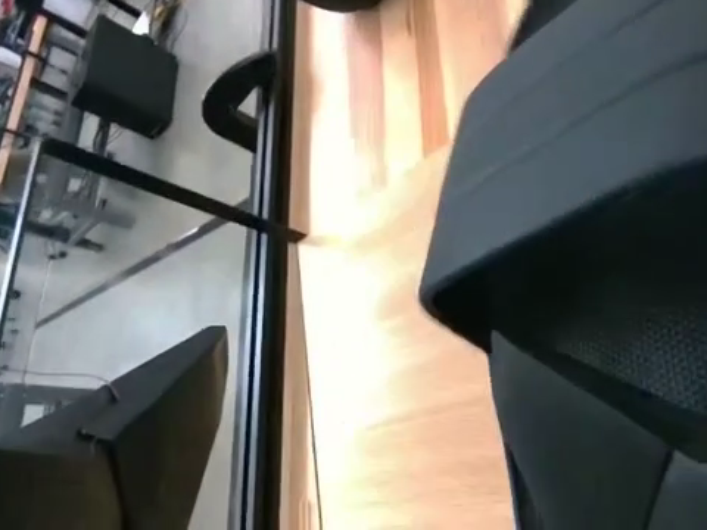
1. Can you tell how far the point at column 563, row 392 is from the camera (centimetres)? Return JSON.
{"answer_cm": 8.0}
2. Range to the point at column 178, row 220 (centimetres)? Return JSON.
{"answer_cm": 278.2}
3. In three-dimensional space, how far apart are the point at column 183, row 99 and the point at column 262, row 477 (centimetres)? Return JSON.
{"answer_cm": 344.2}
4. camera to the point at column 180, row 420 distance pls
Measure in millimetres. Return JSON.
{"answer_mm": 75}
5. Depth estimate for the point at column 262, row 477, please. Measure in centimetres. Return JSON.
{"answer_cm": 30.1}
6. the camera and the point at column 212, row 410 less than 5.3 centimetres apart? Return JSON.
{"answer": false}
